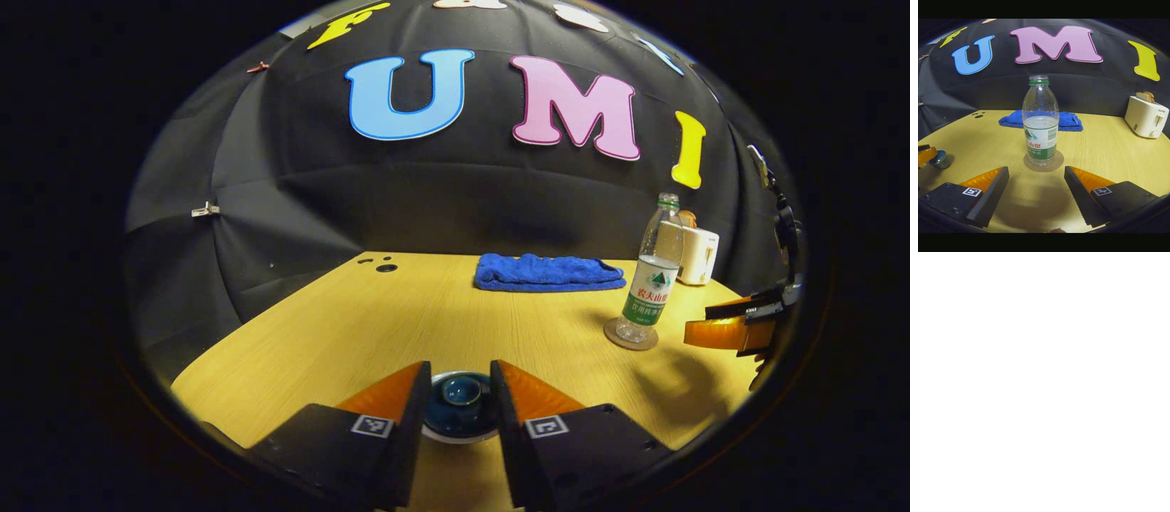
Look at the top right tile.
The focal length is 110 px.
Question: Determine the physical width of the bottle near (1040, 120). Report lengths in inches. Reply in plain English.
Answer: The bottle near (1040, 120) measures 2.5 inches across.

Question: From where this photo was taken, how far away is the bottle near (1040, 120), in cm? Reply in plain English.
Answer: Looking through the camera, the bottle near (1040, 120) is about 18.0 centimeters away.

